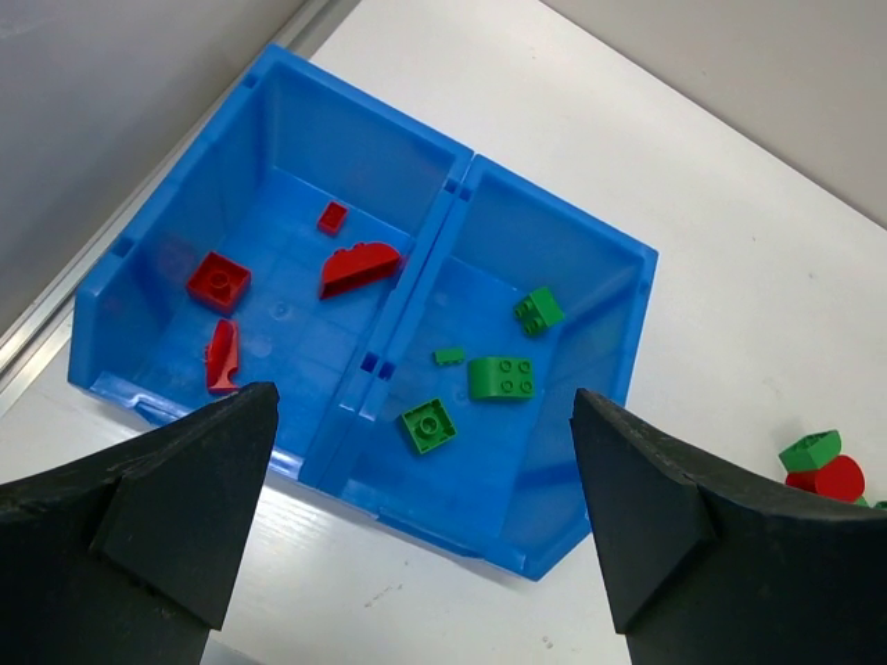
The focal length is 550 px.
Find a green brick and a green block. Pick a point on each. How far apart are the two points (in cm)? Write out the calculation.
Green brick: at (814, 450), depth ≈ 48.4 cm
Green block: at (496, 377), depth ≈ 41.8 cm
Offset across the image ≈ 30.1 cm
Depth offset = 48.4 - 41.8 = 6.6 cm
Total distance = √(offset across the image² + depth offset²) = √(30.1² + 6.6²) = 30.8 cm
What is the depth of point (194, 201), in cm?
32.6
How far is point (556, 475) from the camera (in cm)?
36.1
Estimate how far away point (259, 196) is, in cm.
42.8
